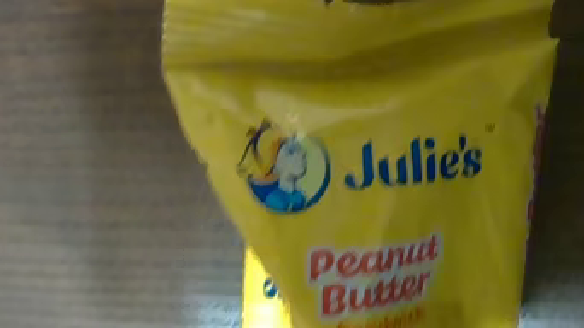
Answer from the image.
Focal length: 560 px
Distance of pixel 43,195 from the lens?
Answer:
117 millimetres
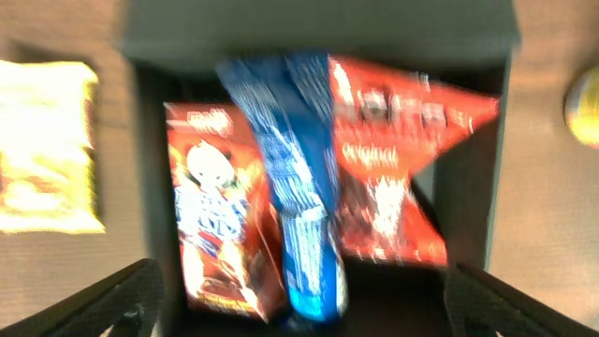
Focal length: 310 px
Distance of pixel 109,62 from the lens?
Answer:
222 millimetres
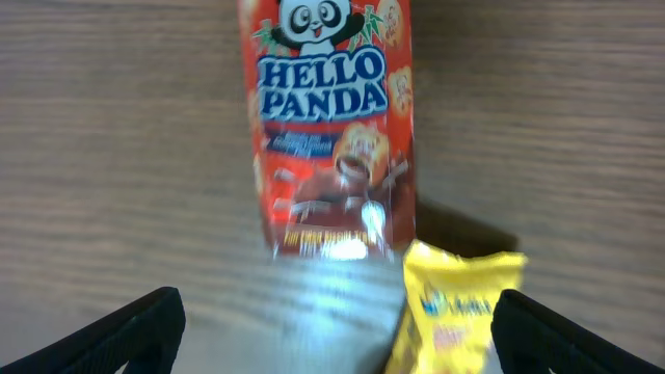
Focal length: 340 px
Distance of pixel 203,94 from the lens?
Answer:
187 millimetres
